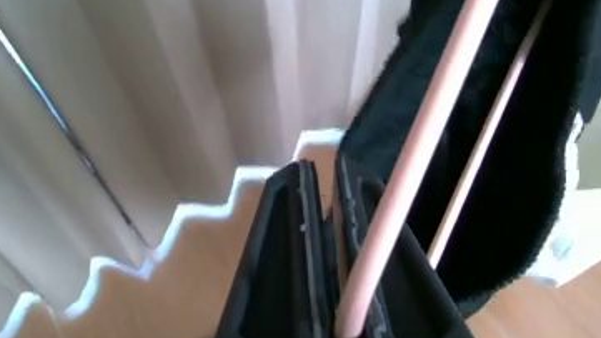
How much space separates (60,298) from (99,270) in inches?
4.46

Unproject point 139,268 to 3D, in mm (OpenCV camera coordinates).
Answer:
(-394, 245, 1299)

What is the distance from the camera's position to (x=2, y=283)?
1129mm

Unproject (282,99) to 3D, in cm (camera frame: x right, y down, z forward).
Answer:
(-3.9, -14.8, 117.8)

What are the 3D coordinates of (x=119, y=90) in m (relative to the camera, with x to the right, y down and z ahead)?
(-0.310, -0.133, 0.926)

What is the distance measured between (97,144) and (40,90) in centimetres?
16.2

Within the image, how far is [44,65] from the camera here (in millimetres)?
820

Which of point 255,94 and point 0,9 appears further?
point 255,94

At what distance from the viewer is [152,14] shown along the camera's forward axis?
85.9 cm

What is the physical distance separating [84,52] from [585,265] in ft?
2.991

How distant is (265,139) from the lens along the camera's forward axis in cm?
123.2

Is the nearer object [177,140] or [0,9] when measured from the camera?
[0,9]

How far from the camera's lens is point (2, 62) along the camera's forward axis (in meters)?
0.783

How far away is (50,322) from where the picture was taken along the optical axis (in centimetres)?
125.4

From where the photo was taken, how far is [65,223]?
1.108m

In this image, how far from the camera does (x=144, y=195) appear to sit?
3.781 feet

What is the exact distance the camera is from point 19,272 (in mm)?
1101

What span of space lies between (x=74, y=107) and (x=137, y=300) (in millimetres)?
566

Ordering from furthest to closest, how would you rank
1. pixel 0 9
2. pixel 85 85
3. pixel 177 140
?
1. pixel 177 140
2. pixel 85 85
3. pixel 0 9

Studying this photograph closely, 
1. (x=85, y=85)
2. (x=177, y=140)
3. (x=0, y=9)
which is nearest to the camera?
(x=0, y=9)

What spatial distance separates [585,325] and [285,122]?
2.673 ft

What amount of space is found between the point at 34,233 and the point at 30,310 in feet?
1.032

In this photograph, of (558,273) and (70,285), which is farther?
(70,285)
